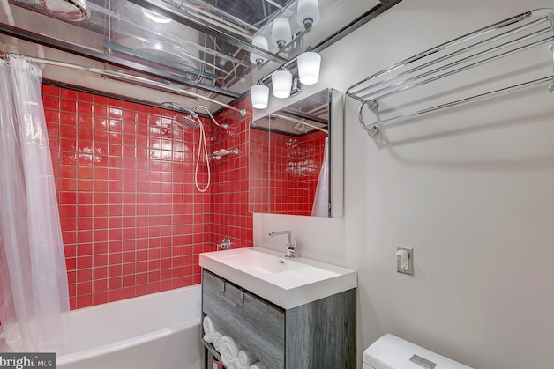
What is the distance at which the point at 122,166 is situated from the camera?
234 centimetres

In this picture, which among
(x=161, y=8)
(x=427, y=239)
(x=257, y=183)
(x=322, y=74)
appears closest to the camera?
(x=427, y=239)

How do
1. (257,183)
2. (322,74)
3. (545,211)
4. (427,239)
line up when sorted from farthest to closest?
1. (257,183)
2. (322,74)
3. (427,239)
4. (545,211)

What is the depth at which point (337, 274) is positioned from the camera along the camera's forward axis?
1.34 meters

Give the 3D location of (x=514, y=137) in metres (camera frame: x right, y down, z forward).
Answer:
(0.83, -0.16, 0.91)

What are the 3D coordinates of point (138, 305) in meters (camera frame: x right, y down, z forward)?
(-1.22, 1.07, 2.30)

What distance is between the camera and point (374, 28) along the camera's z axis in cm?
136

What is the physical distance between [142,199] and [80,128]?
2.50 feet

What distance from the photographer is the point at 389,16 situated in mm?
1289

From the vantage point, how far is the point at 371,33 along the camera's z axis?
4.50ft

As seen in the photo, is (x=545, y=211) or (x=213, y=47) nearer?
(x=545, y=211)

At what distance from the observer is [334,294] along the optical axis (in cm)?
129

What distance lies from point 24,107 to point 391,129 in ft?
6.94

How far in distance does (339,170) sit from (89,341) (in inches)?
91.2

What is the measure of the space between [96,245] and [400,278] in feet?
7.65

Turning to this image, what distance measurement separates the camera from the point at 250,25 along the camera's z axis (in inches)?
65.1

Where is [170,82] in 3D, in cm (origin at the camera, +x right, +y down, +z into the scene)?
(-93, -90, 228)

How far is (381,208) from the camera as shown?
1.30 metres

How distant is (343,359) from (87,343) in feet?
6.53

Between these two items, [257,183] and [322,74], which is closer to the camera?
[322,74]

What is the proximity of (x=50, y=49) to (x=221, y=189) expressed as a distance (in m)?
1.74

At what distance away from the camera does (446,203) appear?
107 centimetres

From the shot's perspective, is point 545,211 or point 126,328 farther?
point 126,328
